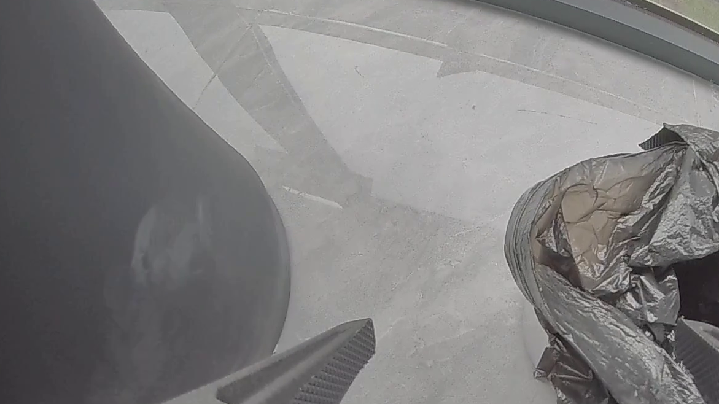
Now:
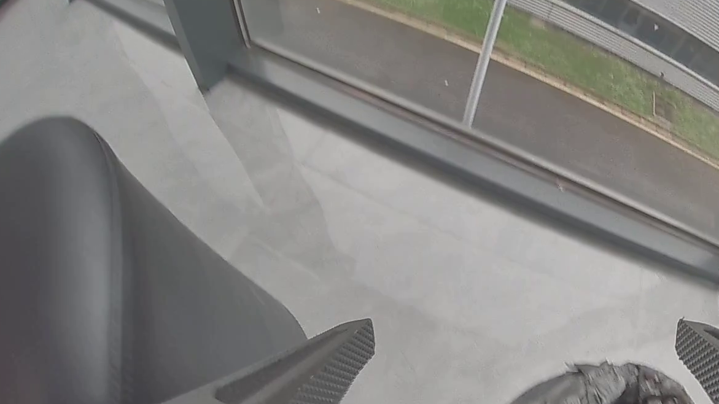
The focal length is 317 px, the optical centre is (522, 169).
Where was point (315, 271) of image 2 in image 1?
[281, 113]
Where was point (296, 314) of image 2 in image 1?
[263, 177]
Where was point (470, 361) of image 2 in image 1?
[494, 194]
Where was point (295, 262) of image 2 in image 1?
[257, 109]
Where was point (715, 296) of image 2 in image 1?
out of view
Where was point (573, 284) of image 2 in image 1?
[616, 97]
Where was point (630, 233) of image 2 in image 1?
[675, 39]
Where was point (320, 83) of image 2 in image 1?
out of view
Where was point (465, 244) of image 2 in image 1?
[470, 56]
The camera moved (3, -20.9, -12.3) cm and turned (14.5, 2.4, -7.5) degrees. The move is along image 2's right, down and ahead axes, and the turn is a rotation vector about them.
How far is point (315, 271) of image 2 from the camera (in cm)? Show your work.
In image 1: (281, 113)
Lens distortion: too large to triangulate
Depth by eye ≈ 49.1 cm
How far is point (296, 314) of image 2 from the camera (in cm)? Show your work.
In image 1: (263, 177)
Lens distortion: too large to triangulate
Depth by eye ≈ 43.9 cm
